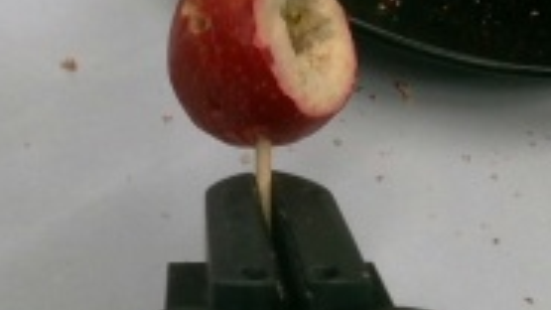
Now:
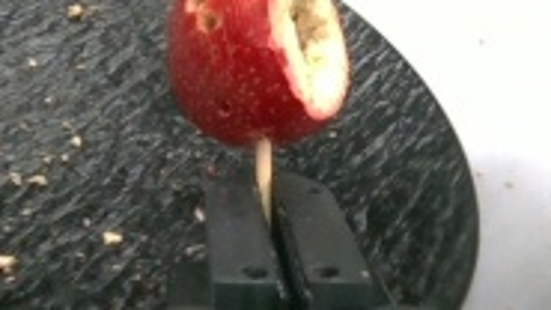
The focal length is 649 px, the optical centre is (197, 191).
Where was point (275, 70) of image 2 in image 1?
moved
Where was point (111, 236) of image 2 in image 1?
out of view
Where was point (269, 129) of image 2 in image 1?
on the gripper
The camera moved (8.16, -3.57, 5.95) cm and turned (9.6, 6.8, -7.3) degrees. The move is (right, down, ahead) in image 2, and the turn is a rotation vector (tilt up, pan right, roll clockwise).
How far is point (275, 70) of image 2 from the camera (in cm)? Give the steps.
In image 1: it moved, so can't triangulate
Depth ≈ 8.7 cm
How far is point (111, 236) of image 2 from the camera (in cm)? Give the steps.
In image 1: out of view, so can't triangulate
Depth ≈ 16.4 cm
